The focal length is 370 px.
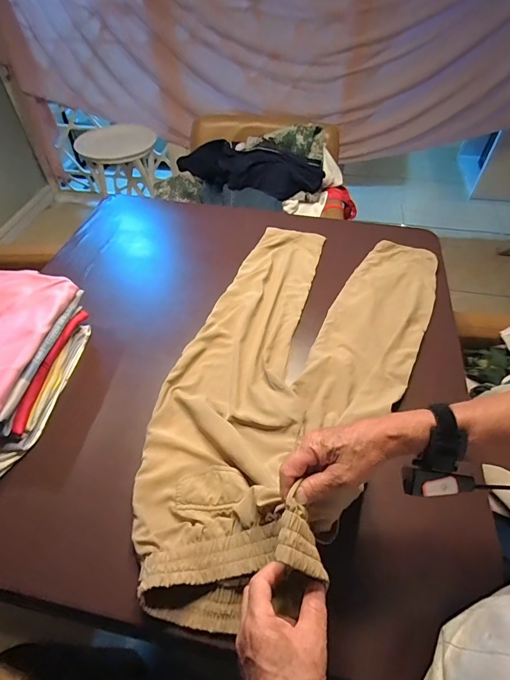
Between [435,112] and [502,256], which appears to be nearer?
[435,112]

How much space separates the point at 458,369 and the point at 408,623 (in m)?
0.53

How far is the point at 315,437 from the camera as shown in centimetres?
42.1

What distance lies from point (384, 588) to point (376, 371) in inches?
13.54

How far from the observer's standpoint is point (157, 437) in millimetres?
618

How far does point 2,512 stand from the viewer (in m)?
0.58

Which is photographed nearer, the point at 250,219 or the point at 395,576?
the point at 395,576

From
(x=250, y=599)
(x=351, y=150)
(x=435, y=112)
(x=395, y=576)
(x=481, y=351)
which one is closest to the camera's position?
(x=250, y=599)

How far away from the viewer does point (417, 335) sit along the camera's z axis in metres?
0.76

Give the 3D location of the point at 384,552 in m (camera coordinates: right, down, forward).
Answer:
(0.187, 0.309, 0.536)

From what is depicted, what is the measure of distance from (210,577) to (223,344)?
0.41m

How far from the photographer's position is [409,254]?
37.28 inches

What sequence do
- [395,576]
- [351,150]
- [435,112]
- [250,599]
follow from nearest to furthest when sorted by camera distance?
[250,599]
[395,576]
[435,112]
[351,150]

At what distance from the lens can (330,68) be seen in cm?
199.1

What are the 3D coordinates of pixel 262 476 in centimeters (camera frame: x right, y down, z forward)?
(1.0, 20.2, 54.6)

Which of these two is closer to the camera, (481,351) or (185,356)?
(185,356)

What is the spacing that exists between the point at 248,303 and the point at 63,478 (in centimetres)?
47.9

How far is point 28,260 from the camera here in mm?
1307

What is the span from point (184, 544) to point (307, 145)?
4.332 feet

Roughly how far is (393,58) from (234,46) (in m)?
0.79

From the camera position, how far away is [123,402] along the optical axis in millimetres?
709

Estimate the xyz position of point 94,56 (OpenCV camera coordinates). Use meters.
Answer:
(-0.852, -1.508, 1.968)

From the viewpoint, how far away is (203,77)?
1.99m
